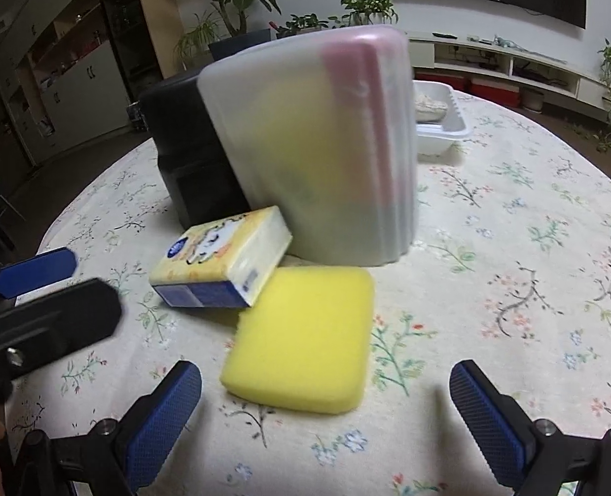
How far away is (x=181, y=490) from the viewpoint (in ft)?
0.32

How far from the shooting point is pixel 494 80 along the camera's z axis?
1419 millimetres

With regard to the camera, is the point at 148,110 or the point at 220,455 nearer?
the point at 220,455

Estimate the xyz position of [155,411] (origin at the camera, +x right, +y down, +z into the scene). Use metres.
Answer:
(-0.046, 0.048, 0.073)

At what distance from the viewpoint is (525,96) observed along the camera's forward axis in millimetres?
1392

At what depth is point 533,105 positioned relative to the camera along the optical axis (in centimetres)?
138.9

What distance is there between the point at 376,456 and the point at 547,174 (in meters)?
0.28

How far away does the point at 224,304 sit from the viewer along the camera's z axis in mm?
138

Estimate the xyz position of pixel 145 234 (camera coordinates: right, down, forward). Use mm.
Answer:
(-139, -14, 238)

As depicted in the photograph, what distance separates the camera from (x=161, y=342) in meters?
0.16

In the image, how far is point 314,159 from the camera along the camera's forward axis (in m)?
0.14

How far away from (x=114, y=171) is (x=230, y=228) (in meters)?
0.35

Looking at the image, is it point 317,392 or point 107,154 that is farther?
point 107,154

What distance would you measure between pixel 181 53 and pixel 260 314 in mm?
2489

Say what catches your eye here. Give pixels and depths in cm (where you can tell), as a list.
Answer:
- white tray (442,127)
- round table (546,255): 15.2 cm

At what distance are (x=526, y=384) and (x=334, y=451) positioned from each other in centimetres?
9.5

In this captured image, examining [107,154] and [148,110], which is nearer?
[148,110]

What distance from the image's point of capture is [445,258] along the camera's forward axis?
6.54 inches
